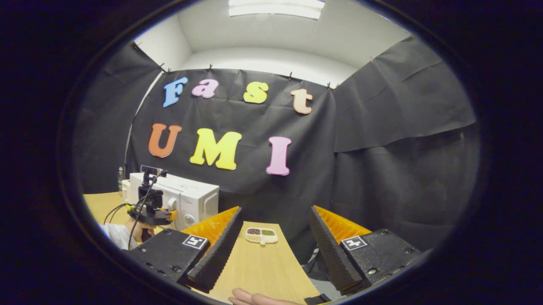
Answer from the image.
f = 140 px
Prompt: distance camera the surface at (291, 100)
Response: ~39.9 inches

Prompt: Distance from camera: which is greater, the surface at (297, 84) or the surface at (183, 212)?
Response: the surface at (297, 84)

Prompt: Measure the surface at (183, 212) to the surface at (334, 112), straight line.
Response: ~49.9 inches

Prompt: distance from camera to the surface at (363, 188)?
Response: ~24.8 inches

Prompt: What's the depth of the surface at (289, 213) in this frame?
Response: ~34.6 inches

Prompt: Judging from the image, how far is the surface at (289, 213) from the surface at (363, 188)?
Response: ~21.1 inches

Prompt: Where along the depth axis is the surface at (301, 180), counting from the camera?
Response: ~36.7 inches

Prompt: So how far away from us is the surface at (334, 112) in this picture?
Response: ~40.5 inches

